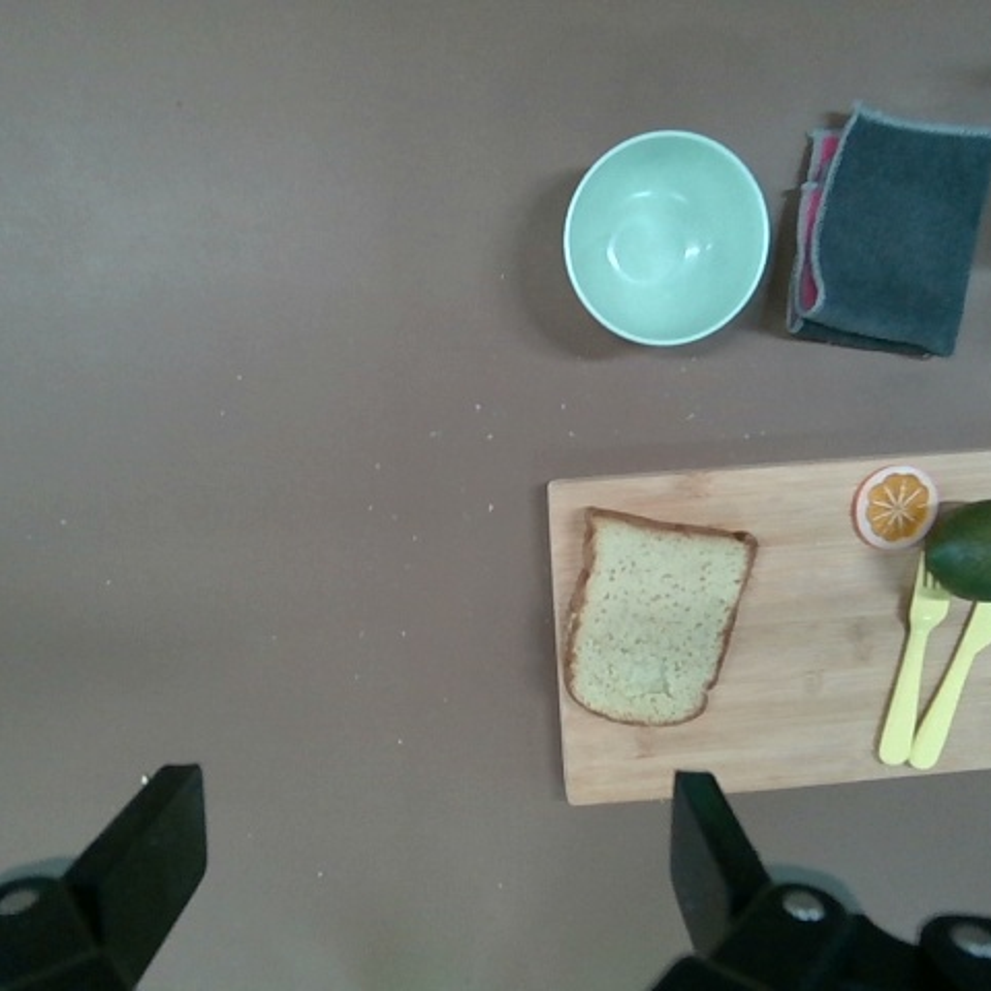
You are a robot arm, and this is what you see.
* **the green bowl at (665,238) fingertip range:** 0.421 metres
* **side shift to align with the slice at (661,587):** Right 0.121 metres
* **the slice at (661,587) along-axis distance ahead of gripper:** 0.357 metres
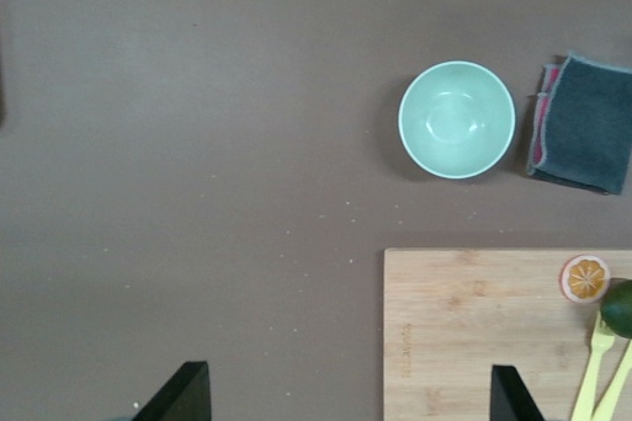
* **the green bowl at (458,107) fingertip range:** 0.410 metres
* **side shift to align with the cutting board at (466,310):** Right 0.108 metres
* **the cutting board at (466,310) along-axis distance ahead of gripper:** 0.384 metres
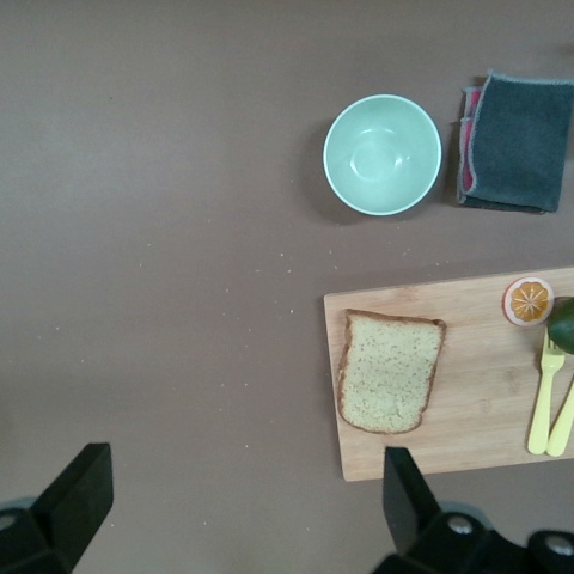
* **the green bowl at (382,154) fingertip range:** 0.422 metres
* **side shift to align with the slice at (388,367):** Right 0.137 metres
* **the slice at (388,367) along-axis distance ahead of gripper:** 0.369 metres
